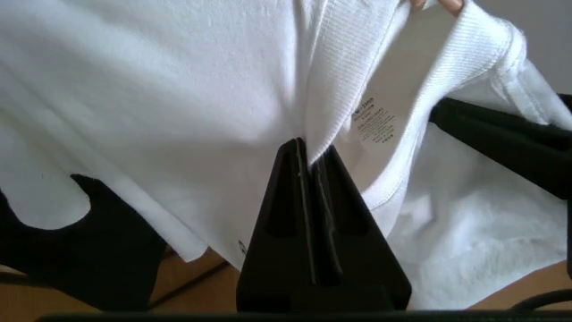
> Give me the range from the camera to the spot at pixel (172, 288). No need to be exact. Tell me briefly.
The camera sees the spot at pixel (172, 288) at a depth of 4 feet.
